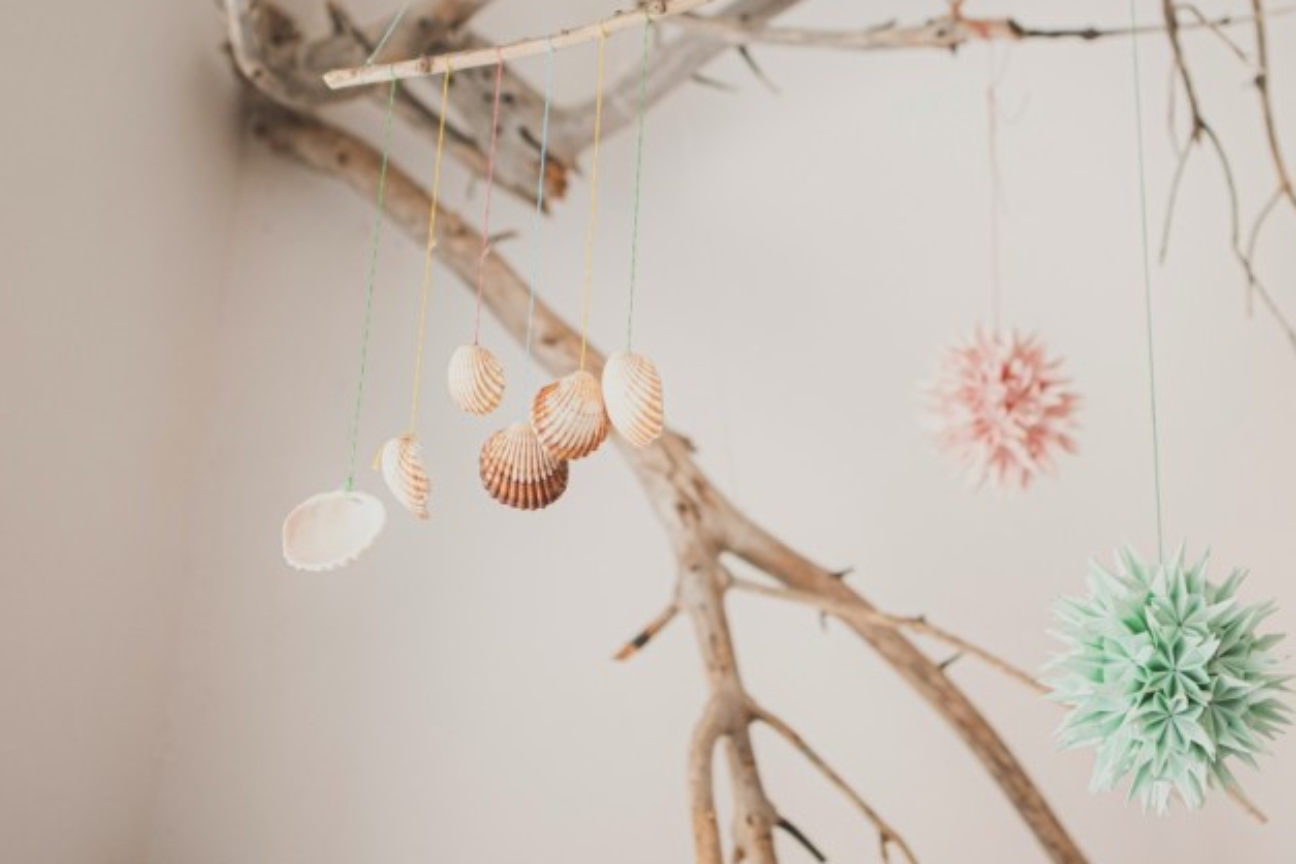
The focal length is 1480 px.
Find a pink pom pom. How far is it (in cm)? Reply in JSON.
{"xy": [1001, 408], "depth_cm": 61.6}
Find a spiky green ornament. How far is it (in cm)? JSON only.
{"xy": [1166, 679], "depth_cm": 49.1}
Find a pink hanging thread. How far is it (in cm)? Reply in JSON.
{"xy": [488, 197], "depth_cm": 65.1}
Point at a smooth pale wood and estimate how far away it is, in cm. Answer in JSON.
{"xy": [557, 40], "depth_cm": 53.3}
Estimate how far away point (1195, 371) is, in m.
0.77
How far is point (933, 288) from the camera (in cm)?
81.4
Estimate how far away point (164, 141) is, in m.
0.80
